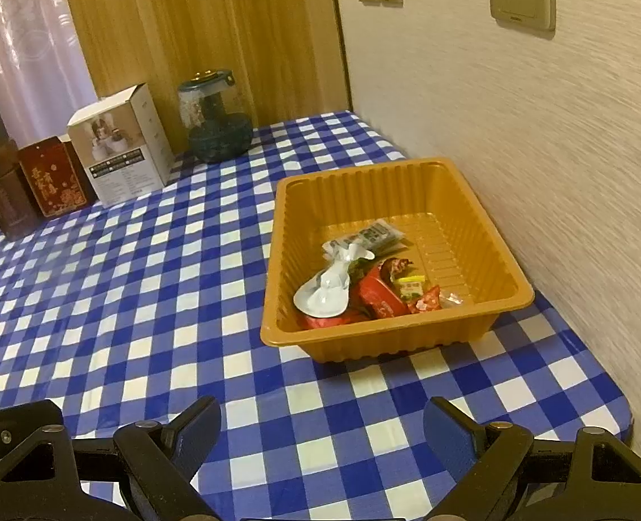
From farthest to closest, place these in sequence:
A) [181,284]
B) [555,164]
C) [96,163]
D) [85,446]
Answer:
[96,163]
[181,284]
[555,164]
[85,446]

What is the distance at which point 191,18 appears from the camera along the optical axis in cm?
70.0

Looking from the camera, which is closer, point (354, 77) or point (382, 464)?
point (382, 464)

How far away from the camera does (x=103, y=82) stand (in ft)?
2.35

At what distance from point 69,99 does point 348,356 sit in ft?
5.51

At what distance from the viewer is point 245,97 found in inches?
32.53

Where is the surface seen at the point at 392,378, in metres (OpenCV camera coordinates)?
(0.060, 0.098, 0.341)

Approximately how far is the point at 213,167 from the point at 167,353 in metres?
0.45

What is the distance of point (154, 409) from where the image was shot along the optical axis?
1.157ft

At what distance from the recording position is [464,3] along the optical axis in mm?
369

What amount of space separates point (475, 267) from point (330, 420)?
201mm

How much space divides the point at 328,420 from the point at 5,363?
0.44 m

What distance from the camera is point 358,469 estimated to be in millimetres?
280

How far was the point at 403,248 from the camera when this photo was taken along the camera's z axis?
46.9cm

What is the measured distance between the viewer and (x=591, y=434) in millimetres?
74

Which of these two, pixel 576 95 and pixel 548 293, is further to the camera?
pixel 548 293

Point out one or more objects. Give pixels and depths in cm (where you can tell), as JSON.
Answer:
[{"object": "orange ribbed plastic tray", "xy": [442, 332]}, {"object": "blue-and-white checked cloth", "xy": [143, 307], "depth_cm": 47.6}, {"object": "box", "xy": [120, 149], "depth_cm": 67.4}, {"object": "wall", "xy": [606, 166], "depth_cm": 26.1}]

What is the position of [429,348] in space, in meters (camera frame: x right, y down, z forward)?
(0.096, 0.076, 0.358)
